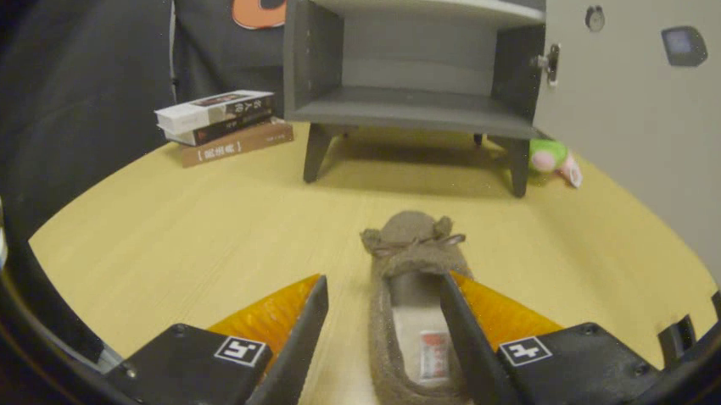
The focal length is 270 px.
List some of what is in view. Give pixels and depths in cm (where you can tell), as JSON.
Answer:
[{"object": "shoe cabinet", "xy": [415, 24]}, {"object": "tabletop", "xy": [186, 245], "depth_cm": 28.0}]

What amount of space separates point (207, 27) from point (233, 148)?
720 millimetres

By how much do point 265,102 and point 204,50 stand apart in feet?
1.771

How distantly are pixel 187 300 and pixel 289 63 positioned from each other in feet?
1.051

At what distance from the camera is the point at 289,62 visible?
0.277 m

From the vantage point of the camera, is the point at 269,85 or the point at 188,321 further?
the point at 269,85

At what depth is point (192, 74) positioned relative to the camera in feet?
2.676

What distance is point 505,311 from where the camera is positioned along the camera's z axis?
0.326 feet

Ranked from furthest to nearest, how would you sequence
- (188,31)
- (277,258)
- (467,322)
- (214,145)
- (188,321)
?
(188,31) → (214,145) → (277,258) → (188,321) → (467,322)

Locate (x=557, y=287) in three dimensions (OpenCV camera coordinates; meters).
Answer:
(0.193, 0.107, 0.209)

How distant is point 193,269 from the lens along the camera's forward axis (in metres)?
0.249

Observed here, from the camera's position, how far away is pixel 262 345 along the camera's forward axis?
0.075 m

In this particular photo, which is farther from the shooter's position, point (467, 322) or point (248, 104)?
point (248, 104)

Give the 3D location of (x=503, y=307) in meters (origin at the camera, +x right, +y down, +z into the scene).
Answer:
(0.062, 0.057, 0.103)

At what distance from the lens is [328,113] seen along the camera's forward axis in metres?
0.307

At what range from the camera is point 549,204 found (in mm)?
343

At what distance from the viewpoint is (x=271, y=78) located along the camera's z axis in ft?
2.690

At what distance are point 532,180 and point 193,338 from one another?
1.641ft
